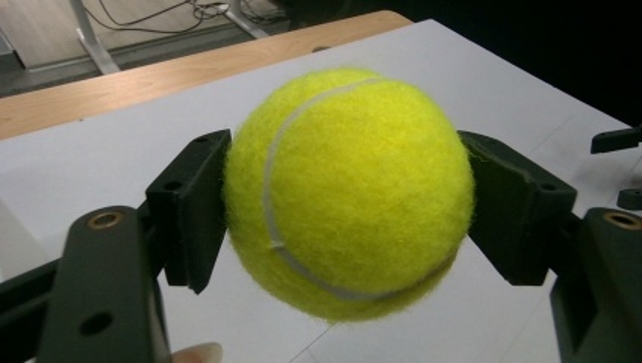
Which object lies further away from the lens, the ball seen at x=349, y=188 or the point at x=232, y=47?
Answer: the point at x=232, y=47
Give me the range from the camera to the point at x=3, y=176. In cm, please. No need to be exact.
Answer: 27 cm
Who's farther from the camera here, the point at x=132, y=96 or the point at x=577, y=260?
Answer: the point at x=132, y=96
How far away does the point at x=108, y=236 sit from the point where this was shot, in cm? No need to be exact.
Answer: 7 cm
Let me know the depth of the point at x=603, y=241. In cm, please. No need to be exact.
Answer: 6 cm
